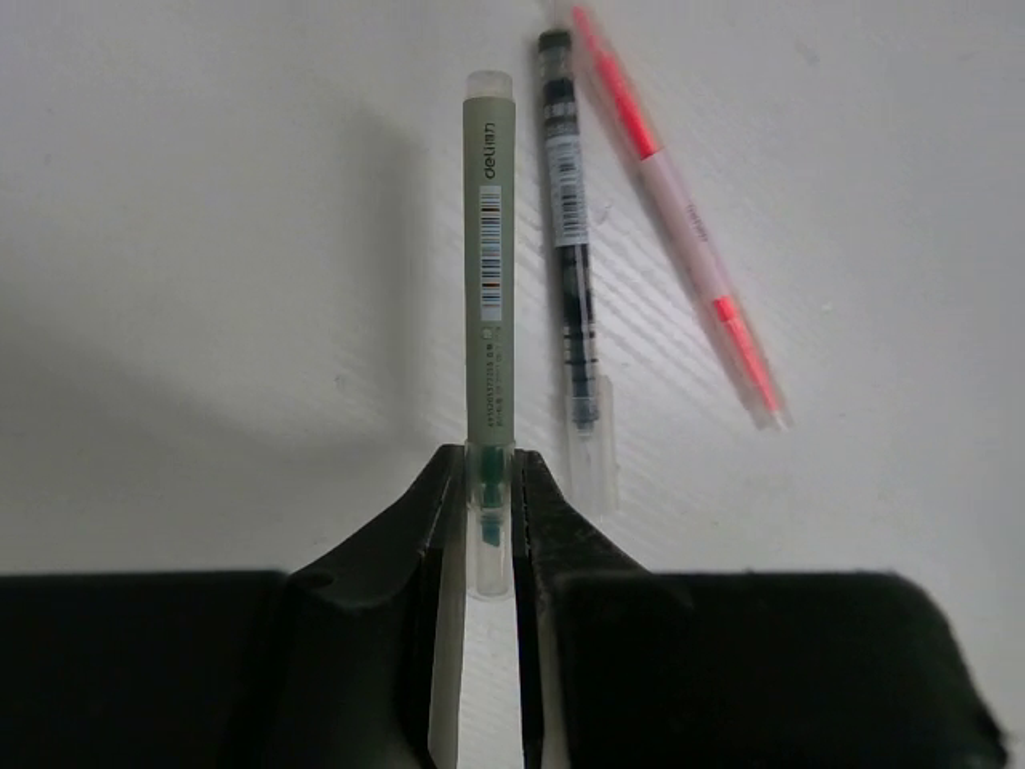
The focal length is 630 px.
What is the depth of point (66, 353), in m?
0.152
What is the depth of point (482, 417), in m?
0.143
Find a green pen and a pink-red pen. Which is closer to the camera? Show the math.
Green pen: pixel (489, 111), depth ≈ 13.1 cm
Pink-red pen: pixel (699, 257), depth ≈ 19.6 cm
Compare the depths: 13.1 < 19.6
Closer: green pen
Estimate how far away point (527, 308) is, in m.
0.184
